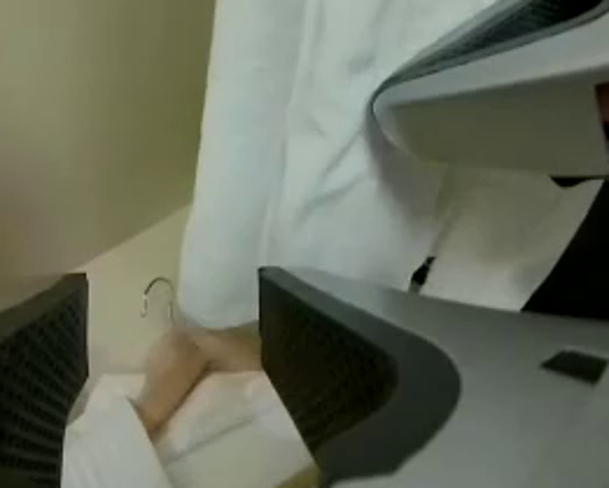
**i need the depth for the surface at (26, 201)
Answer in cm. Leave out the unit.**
25.1

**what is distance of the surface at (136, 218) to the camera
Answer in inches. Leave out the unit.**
15.0

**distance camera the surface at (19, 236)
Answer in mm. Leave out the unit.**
264

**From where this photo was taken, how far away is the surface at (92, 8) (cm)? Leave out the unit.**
20.1

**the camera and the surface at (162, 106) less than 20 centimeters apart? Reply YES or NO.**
NO

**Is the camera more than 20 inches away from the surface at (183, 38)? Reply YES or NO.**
NO

